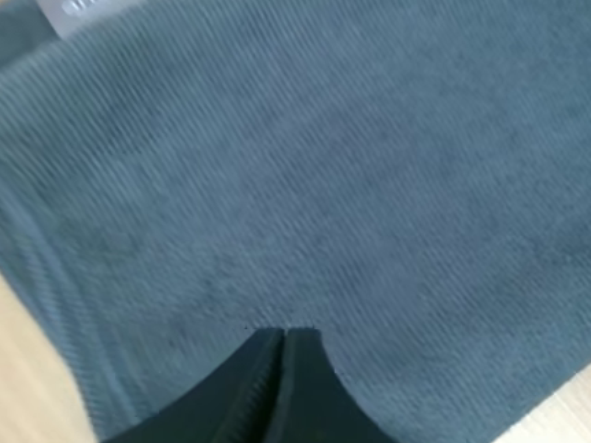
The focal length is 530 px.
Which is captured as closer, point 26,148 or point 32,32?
point 26,148

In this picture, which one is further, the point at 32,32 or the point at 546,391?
the point at 32,32

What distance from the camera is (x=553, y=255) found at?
170 mm

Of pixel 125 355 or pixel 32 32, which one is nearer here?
pixel 125 355

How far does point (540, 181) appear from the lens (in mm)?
175

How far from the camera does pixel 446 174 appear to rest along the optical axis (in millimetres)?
176

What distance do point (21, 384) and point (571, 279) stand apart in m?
0.18

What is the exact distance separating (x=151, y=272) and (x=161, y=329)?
0.71 inches

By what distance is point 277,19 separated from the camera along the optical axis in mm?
180

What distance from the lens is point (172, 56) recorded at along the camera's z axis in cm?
17.6

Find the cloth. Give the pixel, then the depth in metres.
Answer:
(417, 137), 0.178 metres

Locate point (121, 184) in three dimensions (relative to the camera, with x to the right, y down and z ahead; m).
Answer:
(-0.055, -0.012, 0.173)

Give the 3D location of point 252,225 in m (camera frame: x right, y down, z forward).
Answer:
(-0.013, 0.001, 0.172)

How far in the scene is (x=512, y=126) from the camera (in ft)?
0.58

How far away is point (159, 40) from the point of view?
0.17m

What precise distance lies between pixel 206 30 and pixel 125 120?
3.9cm

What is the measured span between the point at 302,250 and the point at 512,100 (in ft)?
0.30

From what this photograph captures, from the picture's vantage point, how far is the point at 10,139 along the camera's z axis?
170mm

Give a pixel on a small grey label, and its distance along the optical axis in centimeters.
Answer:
[92, 2], 19.6 centimeters
